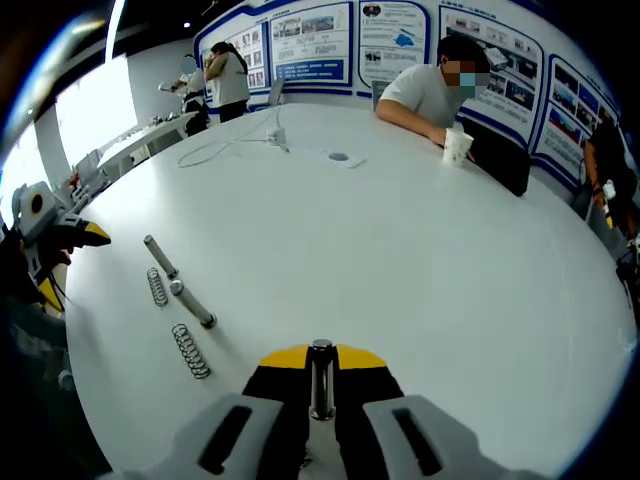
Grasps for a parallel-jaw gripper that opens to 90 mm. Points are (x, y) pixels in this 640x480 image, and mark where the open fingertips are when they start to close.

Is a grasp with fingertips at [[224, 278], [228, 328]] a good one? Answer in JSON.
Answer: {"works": false, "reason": "misses"}

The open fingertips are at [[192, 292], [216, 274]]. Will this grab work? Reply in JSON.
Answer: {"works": false, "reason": "finger_hits_object"}

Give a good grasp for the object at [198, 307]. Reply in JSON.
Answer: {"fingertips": [[194, 333], [196, 284]]}

